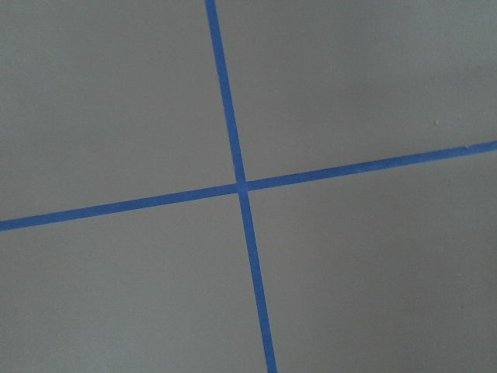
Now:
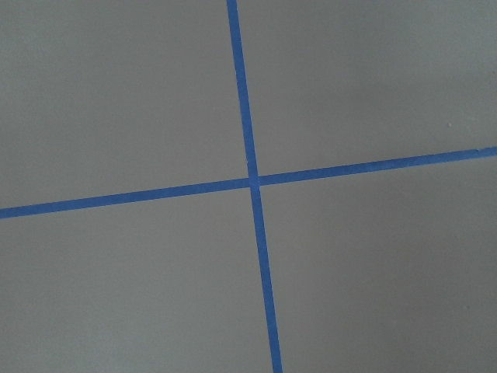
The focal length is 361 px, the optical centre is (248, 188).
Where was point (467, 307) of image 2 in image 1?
[461, 306]
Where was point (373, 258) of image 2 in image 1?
[364, 260]
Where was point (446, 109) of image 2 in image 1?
[432, 108]
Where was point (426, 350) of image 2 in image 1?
[422, 350]
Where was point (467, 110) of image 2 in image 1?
[453, 108]
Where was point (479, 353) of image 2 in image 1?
[476, 351]
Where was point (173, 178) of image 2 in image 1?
[161, 186]
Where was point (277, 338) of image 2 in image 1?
[271, 343]
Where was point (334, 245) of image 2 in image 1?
[325, 248]
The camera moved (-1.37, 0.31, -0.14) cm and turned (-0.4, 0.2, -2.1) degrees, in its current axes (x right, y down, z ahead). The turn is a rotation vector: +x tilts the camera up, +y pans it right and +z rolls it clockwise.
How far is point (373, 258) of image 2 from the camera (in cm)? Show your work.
In image 1: (364, 260)
Lens distortion: small
With the camera's turn undone = (364, 260) rotated by (0.4, -0.2, 2.1) degrees = (360, 261)
Disparity in x = 360 - 373 = -13 px
Pixels from centre = 360 - 248 = 112 px
Depth = (focal length · move right - pixels from centre · move ahead) / disparity = (361 · (-1.37) - 112 · (-0.14)) / (-13) = (-494.57 - (-15.68)) / (-13) = -478.89 / (-13) = 36.8 cm
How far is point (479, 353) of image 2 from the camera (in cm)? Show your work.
In image 1: (476, 351)
Lens distortion: small
With the camera's turn undone = (476, 351) rotated by (0.4, -0.2, 2.1) degrees = (467, 356)
Disparity in x = 467 - 479 = -12 px
Pixels from centre = 467 - 248 = 219 px
Depth = (focal length · move right - pixels from centre · move ahead) / disparity = (361 · (-1.37) - 219 · (-0.14)) / (-12) = (-494.57 - (-30.66)) / (-12) = -463.91 / (-12) = 38.7 cm
